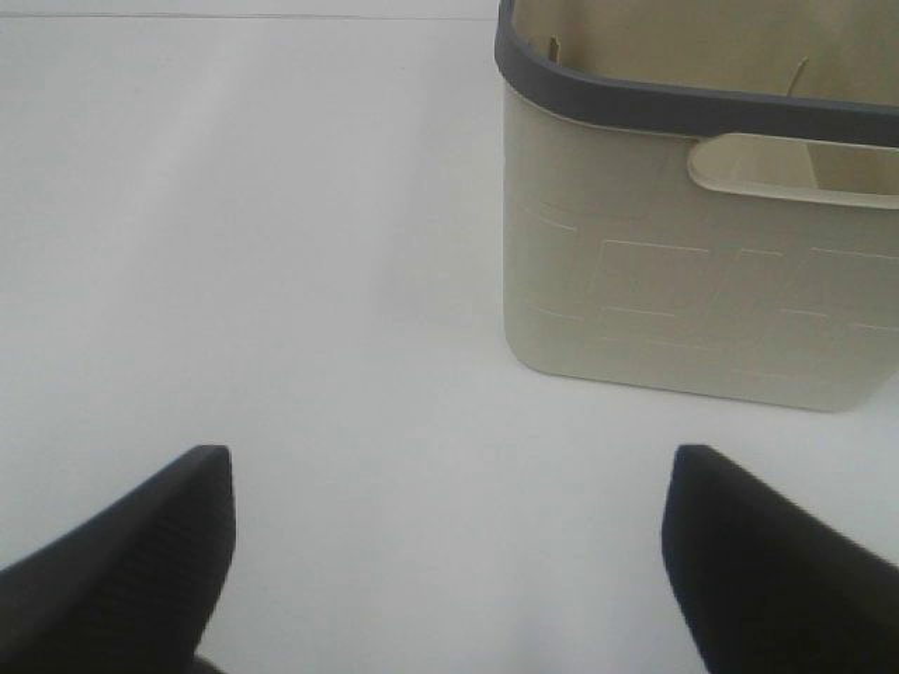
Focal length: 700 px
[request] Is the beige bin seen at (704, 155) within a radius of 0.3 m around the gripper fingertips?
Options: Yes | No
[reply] Yes
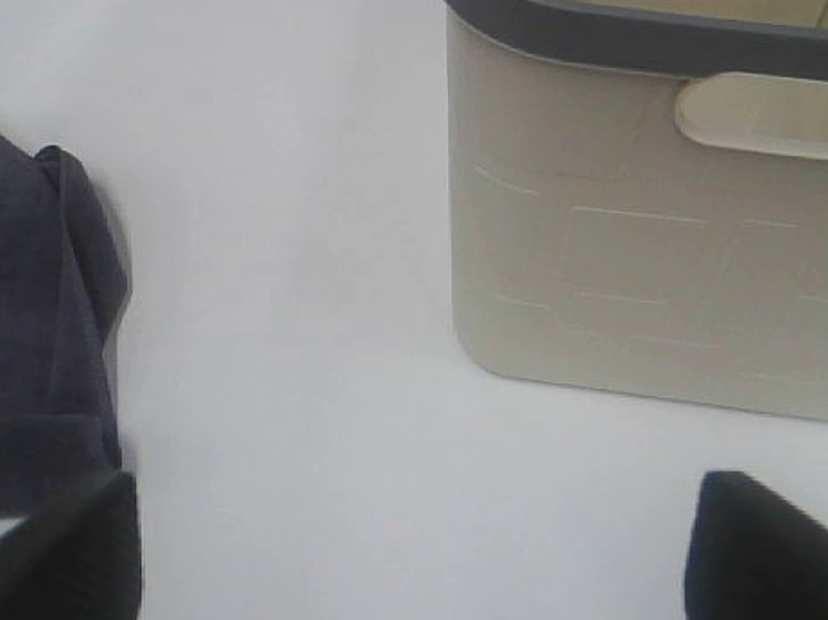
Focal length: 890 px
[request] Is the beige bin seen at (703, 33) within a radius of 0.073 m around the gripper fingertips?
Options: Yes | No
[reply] No
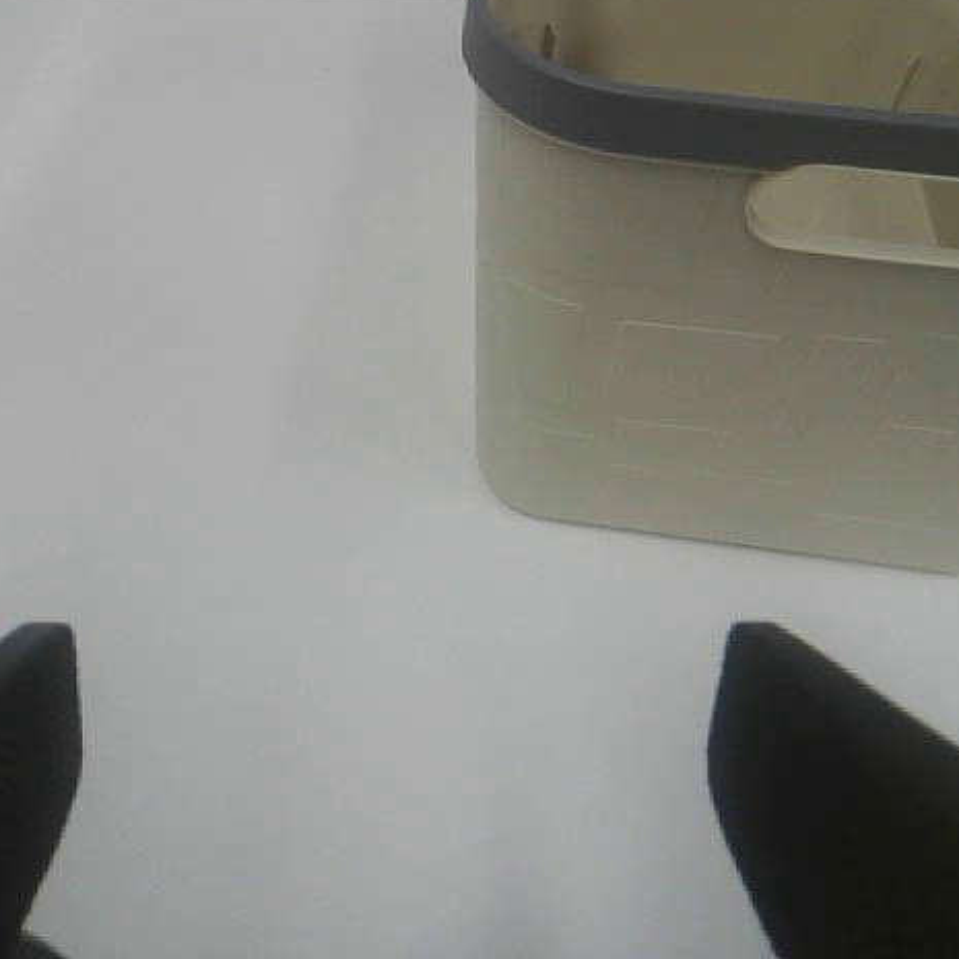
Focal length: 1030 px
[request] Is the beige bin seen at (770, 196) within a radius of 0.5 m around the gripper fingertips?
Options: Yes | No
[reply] Yes
